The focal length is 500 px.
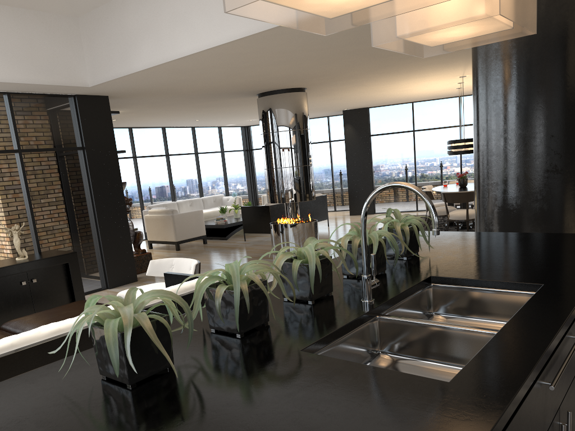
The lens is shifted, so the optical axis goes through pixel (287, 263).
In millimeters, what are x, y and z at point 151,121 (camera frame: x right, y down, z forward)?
(-3033, -3153, 11040)

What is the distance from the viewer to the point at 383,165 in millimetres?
12885

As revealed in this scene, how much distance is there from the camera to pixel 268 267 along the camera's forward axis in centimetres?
163

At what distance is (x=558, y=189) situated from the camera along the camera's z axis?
11.9ft

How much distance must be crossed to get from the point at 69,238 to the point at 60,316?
2.96 metres

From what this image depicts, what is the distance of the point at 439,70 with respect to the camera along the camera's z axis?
772 cm

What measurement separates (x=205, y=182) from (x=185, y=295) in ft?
35.6

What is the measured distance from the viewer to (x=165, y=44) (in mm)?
5237

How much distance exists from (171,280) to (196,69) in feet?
9.59

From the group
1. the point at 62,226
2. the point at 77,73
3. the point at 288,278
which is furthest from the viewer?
the point at 62,226

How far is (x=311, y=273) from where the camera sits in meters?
1.73

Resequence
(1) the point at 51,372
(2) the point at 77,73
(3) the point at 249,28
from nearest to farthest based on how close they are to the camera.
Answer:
(1) the point at 51,372, (3) the point at 249,28, (2) the point at 77,73

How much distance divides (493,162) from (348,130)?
31.3 feet

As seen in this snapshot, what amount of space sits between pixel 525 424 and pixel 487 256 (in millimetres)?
1306

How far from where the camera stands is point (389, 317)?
1671mm

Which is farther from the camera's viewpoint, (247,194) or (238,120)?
(247,194)

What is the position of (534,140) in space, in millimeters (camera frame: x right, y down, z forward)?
(1776, -879, 3559)

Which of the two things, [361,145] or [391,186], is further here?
[361,145]

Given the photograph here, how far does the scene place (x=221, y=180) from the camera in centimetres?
1434

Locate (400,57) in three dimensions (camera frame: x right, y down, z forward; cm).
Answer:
(144, -261, 629)

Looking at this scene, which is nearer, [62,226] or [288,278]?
[288,278]

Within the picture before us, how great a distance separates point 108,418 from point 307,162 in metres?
7.54

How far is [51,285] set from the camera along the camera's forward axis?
5983 millimetres
